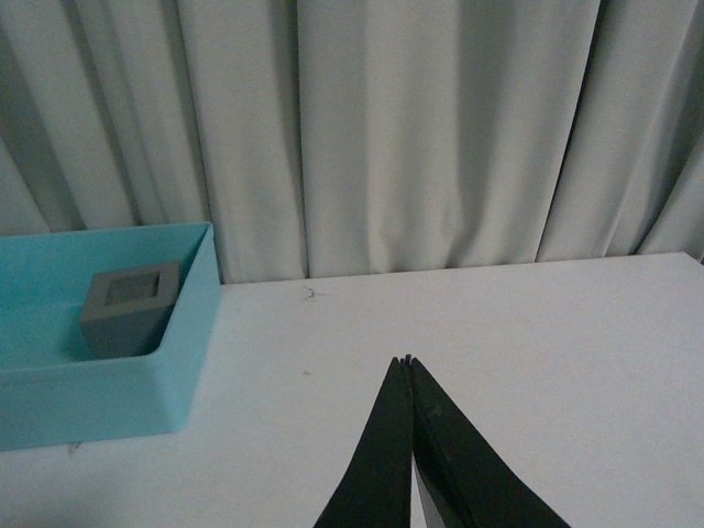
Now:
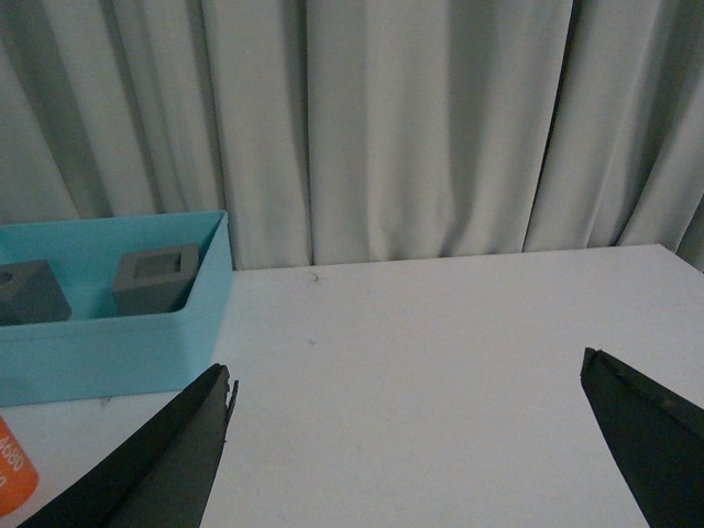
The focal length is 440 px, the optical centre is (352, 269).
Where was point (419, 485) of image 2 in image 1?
out of view
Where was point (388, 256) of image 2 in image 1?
[391, 268]
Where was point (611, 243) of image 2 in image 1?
[631, 251]
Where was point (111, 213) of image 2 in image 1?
[83, 222]
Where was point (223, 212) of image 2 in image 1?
[208, 224]
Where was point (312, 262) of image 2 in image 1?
[308, 274]
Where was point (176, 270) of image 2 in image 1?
[153, 294]
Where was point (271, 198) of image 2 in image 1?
[260, 207]
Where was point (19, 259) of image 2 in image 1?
out of view
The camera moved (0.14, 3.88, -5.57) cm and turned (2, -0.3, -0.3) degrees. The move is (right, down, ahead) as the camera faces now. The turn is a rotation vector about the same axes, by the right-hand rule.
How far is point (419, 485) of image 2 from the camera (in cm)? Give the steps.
In image 1: out of view, so can't triangulate
Estimated depth ≈ 35.7 cm
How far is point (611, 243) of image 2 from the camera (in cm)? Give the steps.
In image 1: (631, 251)
Lens distortion: small
Corrected for the turn = (631, 251) rotated by (-2, 0.3, 0.3) degrees = (634, 268)
Shift in y = 268 − 243 = 25 px
Pixels from centre = 268 − 269 = -1 px
Depth = (focal length × move down − pixels from centre × move ahead) ÷ shift = (440 × 3.88 − (-1) × (-5.57)) ÷ 25 = (1707.2 − 5.57) ÷ 25 = 1701.63 ÷ 25 = 68.1 cm
